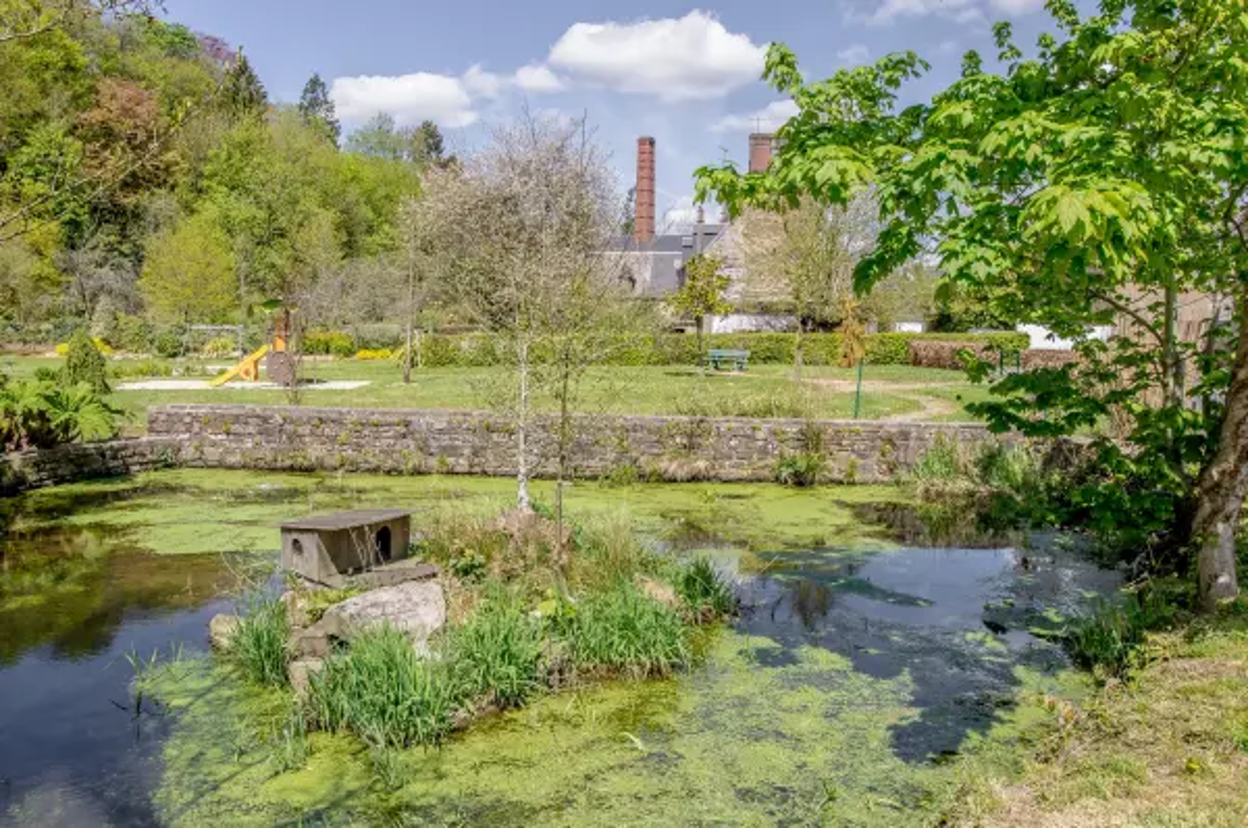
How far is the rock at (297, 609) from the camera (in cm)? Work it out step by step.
Endpoints: (290, 590), (300, 628)
Real size: about 29.2 cm
Size in pixels = sqrt((300 - 290)^2 + (628 - 590)^2) = 39 px
Focal length: about 940 px
Distance = focal length * real size / size in pixels = 940 * 29.2 / 39 = 703.8 cm
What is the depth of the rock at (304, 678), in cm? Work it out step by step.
Endpoints: (304, 657), (304, 698)
Real size: about 27.3 cm
Size in pixels = 698 - 657 = 41 px
Distance = focal length * real size / size in pixels = 940 * 27.3 / 41 = 625.9 cm
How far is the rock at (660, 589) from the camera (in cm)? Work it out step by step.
Endpoints: (635, 580), (680, 601)
Real size: about 39.8 cm
Size in pixels = sqrt((680 - 635)^2 + (601 - 580)^2) = 50 px
Distance = focal length * real size / size in pixels = 940 * 39.8 / 50 = 748.2 cm
